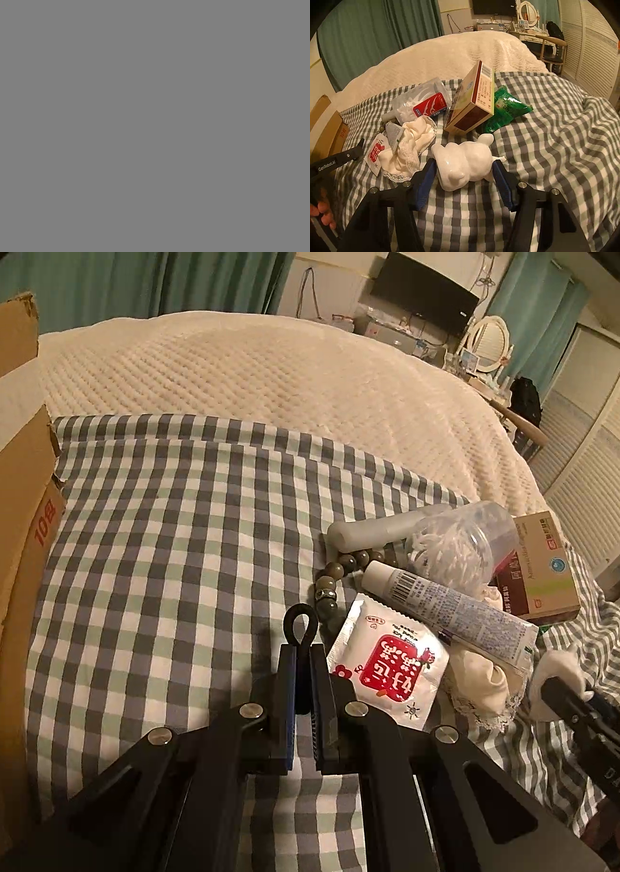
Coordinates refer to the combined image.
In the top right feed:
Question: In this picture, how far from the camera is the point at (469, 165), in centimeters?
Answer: Approx. 10.9 cm

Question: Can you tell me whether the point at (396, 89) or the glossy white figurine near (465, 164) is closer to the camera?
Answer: The glossy white figurine near (465, 164)

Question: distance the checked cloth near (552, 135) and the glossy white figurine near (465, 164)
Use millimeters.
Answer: Approx. 118 mm

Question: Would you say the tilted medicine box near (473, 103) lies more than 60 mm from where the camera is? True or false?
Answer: True

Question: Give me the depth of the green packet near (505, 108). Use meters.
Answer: Approx. 0.149 m

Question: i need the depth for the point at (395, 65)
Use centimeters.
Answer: Approx. 32.5 cm

